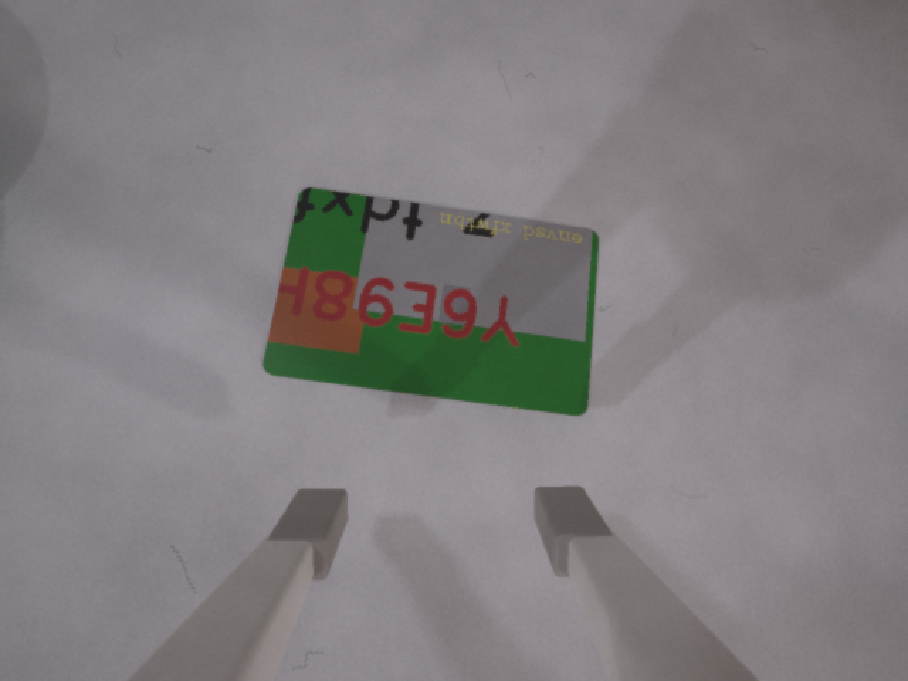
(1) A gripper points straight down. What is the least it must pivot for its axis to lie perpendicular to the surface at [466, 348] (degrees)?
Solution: 0
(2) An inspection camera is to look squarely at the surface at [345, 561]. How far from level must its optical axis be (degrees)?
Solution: 90
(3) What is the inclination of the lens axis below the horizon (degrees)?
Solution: 76
